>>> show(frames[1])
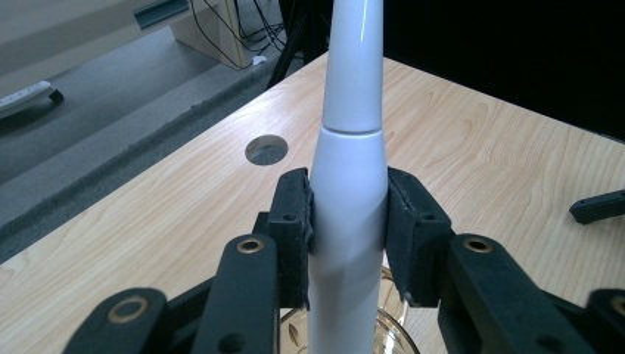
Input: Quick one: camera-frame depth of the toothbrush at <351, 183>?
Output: about 0.088 m
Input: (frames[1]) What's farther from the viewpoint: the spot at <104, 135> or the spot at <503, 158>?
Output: the spot at <104, 135>
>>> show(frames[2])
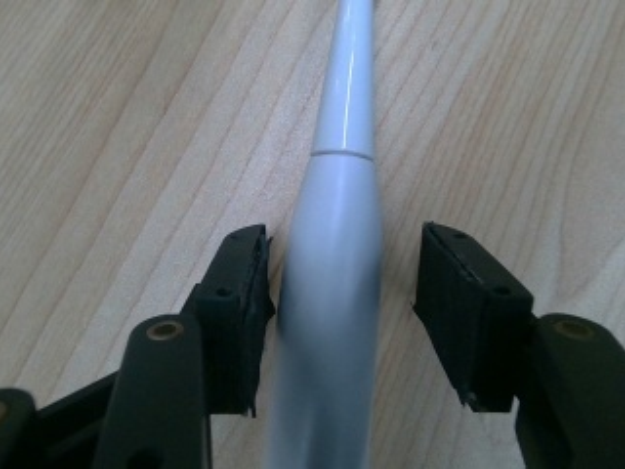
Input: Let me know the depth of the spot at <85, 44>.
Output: about 0.119 m
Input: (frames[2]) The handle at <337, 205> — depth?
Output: about 0.088 m
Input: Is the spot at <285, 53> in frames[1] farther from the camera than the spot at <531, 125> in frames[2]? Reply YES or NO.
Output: YES
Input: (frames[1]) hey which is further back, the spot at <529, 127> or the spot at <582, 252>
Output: the spot at <529, 127>
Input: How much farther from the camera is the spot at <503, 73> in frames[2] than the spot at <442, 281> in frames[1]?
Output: 0.042 m
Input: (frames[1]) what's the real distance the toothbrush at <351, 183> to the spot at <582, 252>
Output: about 0.289 m
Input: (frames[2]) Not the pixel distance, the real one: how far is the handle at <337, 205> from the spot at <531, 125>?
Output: about 0.065 m
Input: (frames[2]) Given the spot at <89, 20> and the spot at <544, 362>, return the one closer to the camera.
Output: the spot at <544, 362>
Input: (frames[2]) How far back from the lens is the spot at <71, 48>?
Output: about 0.119 m
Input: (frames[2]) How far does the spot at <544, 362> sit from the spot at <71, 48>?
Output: about 0.138 m
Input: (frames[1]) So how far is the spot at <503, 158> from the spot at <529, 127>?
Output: about 0.067 m
